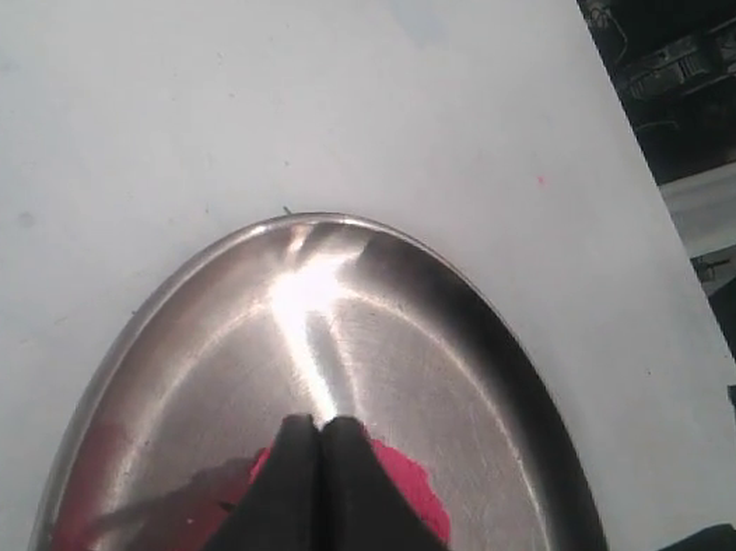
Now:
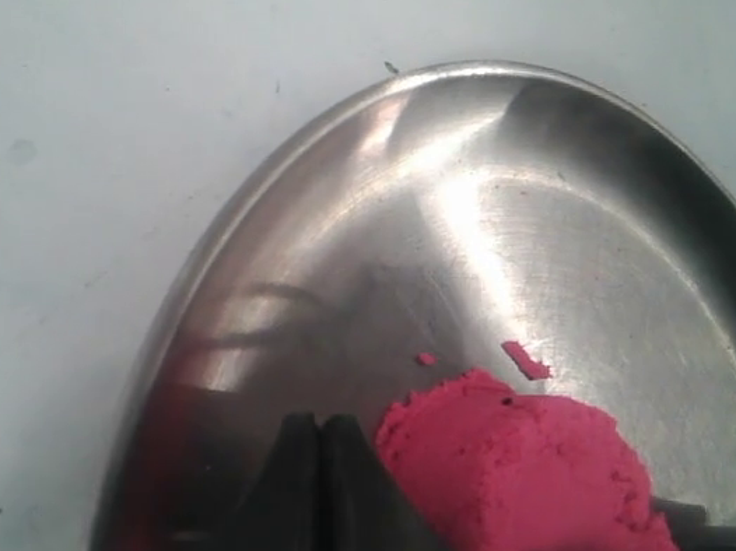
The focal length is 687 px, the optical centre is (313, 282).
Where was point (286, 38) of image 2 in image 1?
[214, 178]
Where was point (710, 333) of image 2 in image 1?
[503, 444]
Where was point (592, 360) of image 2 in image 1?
[416, 447]
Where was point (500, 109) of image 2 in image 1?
[358, 250]
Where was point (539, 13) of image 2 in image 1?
[390, 194]
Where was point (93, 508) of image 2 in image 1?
[42, 484]
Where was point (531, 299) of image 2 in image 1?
[373, 393]
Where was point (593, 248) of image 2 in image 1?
[420, 364]
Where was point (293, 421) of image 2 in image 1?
on the gripper
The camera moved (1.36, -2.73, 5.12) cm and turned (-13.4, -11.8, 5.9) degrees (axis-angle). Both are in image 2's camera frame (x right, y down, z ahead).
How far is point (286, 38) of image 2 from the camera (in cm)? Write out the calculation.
Match in image 1: (214, 178)
Lens distortion: small
Without the rotation = (214, 178) rotated by (13.4, 11.8, -5.9) degrees = (335, 10)
Disparity in x = 335 - 286 = 49 px
Pixels from centre = 335 - 313 = 22 px
Depth = (focal length * move right - pixels from centre * move ahead) / disparity = (687 * 1.36 - 22 * 5.12) / 49 = (934.32 - 112.64) / 49 = 821.68 / 49 = 16.8 cm
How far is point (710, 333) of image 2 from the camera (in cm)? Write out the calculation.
Match in image 1: (503, 444)
Lens distortion: small
Without the rotation = (503, 444) rotated by (13.4, 11.8, -5.9) degrees = (669, 258)
Disparity in y = 258 - 333 = -75 px
Pixels from centre = 258 - 282 = -24 px
Depth = (focal length * move down - pixels from centre * move ahead) / disparity = (687 * (-2.73) - (-24) * 5.12) / (-75) = (-1875.51 - (-122.88)) / (-75) = -1752.63 / (-75) = 23.4 cm
